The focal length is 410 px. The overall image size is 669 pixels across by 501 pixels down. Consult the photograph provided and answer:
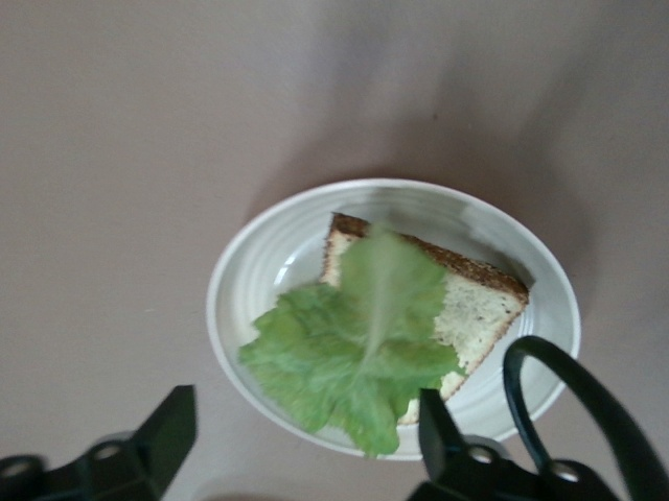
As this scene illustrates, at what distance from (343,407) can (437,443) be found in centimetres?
9.0

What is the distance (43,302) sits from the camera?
0.285 metres

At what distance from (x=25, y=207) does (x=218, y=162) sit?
0.443 feet

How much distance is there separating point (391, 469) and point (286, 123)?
27.5cm

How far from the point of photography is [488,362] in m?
0.235

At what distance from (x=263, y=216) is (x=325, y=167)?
4.0 cm

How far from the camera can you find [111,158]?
0.217 metres

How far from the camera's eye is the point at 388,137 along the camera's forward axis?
0.189 meters

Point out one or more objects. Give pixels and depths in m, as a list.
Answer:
- green lettuce leaf [361, 340]: 0.189 m
- beige plate [235, 303]: 0.231 m

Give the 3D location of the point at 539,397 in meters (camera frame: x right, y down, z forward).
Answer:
(0.114, 0.082, 0.225)

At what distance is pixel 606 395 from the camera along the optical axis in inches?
3.86

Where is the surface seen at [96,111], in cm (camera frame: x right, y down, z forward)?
(-12.3, -7.2, 20.5)

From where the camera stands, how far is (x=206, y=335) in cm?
27.6

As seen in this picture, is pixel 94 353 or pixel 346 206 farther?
pixel 94 353

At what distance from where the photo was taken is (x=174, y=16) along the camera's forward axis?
0.579 ft

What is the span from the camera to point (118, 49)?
0.188 meters

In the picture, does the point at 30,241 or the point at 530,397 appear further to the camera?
the point at 30,241

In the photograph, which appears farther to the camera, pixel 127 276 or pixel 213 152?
pixel 127 276
